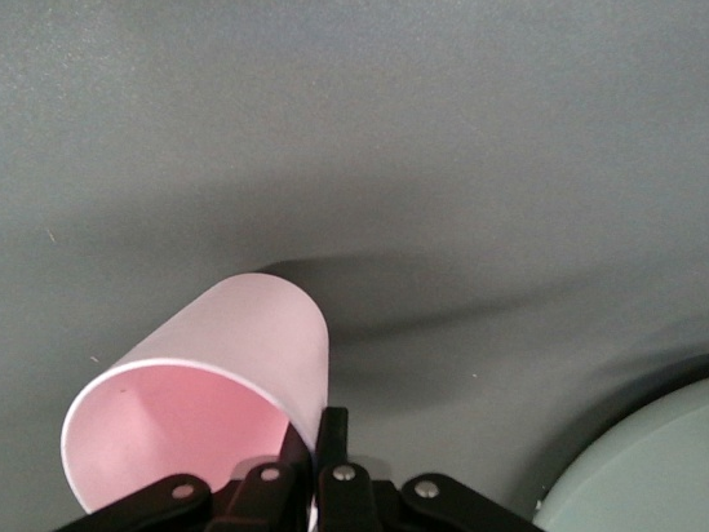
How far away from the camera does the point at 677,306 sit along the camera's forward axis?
216mm

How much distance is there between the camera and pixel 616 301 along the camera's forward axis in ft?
0.707

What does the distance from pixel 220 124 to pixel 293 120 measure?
0.028 m

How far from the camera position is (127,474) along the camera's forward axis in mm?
145

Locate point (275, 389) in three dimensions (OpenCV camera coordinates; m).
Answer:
(-0.020, 0.031, 0.124)

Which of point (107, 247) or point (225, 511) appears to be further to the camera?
point (107, 247)

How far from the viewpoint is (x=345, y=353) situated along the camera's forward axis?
226mm

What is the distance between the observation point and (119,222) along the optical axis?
204mm

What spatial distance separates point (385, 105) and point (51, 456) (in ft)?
0.776

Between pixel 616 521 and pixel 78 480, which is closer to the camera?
pixel 78 480

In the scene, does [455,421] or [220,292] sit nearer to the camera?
[220,292]

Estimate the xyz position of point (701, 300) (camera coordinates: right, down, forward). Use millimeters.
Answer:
(148, 15, 215)

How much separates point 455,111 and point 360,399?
13.4 centimetres

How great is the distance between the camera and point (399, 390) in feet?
0.762

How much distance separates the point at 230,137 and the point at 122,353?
11.3 centimetres

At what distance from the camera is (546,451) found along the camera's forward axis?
244mm

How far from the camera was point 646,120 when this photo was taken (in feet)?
0.620

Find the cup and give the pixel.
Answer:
[209,395]
